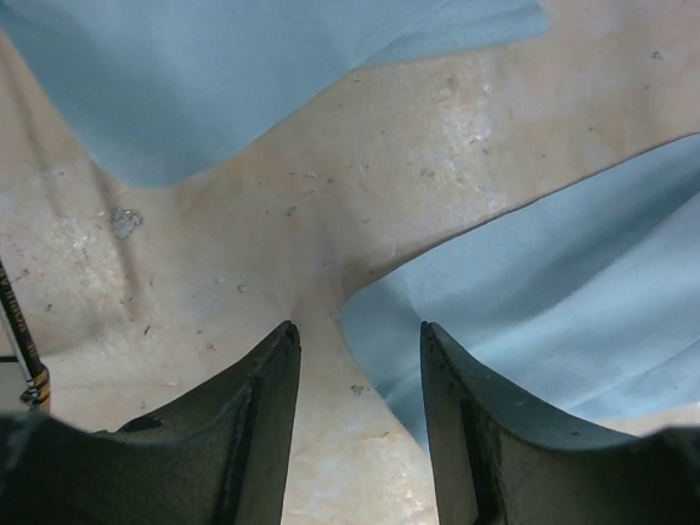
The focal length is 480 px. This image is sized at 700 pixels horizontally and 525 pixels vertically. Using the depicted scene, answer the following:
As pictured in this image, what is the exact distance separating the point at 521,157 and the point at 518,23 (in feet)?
0.126

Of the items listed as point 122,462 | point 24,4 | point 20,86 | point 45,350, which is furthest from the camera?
point 45,350

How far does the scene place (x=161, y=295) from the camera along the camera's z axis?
0.477 feet

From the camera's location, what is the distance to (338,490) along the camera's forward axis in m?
0.173

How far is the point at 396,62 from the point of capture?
5.24 inches

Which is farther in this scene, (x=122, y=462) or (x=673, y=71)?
(x=673, y=71)

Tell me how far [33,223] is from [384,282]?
104 millimetres

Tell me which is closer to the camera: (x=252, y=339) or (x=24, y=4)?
(x=24, y=4)

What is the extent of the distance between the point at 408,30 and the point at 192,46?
0.175ft

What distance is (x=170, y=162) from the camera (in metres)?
0.118

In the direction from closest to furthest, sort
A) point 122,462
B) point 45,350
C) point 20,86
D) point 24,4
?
point 122,462 → point 24,4 → point 20,86 → point 45,350

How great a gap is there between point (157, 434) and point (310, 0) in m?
0.104

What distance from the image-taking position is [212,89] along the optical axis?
0.119 metres

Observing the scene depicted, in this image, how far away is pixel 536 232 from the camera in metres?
0.151

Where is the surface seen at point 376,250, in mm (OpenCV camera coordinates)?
(8, -4, 148)

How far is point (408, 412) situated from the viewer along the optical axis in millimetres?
165

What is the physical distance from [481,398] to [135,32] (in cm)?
11.1

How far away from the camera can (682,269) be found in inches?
6.25

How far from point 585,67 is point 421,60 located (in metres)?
0.049

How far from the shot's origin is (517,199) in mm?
148

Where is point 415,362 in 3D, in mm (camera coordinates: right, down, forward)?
(22, 34, 159)

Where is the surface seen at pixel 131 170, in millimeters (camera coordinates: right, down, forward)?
(-52, -22, 115)

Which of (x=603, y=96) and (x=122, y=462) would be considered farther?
(x=603, y=96)
